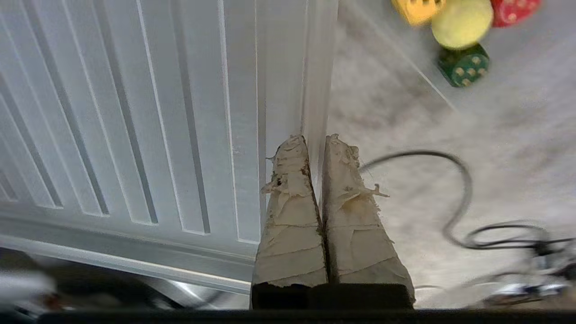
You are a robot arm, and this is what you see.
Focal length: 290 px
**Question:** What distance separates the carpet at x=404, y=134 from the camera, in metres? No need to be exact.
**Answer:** 0.50 m.

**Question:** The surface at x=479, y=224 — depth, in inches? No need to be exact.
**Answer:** 26 in.

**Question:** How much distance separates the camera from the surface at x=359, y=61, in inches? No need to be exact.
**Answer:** 16 in.

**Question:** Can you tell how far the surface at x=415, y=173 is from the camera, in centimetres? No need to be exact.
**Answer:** 55 cm.

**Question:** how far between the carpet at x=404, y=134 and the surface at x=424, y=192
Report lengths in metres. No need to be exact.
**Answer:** 0.16 m.

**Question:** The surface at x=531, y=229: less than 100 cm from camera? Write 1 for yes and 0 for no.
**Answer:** 1

